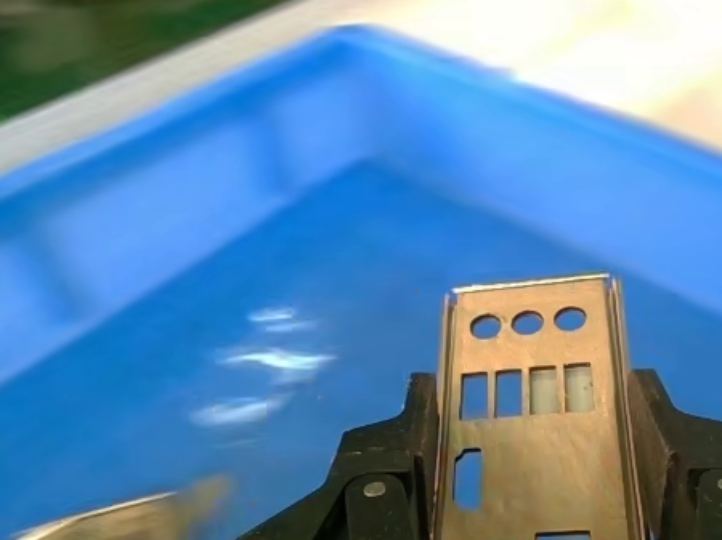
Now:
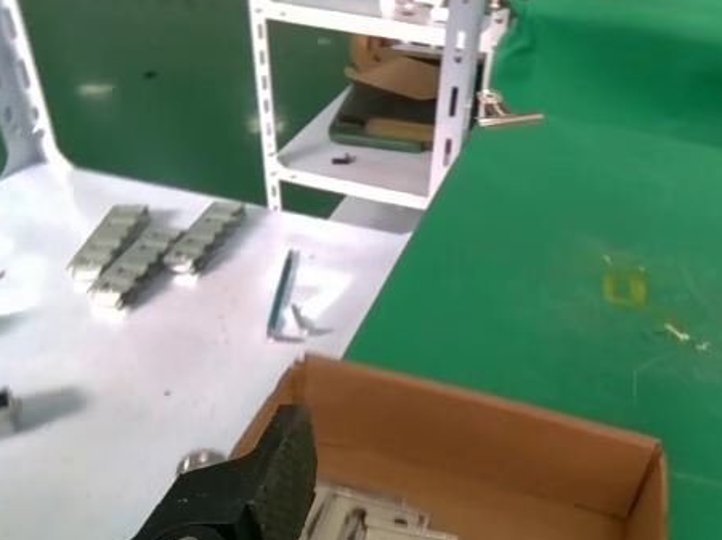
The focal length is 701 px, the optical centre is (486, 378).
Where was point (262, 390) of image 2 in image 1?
out of view
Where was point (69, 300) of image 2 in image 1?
hidden
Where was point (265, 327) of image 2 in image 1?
hidden
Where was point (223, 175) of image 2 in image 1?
hidden
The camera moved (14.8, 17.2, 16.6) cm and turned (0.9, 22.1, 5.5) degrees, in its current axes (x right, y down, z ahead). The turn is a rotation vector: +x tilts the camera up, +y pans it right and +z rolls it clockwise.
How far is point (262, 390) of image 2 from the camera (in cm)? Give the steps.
Same point in image 1: out of view, so can't triangulate
Depth ≈ 54.7 cm
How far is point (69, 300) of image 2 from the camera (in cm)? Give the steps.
Same point in image 1: hidden, so can't triangulate
Depth ≈ 60.3 cm
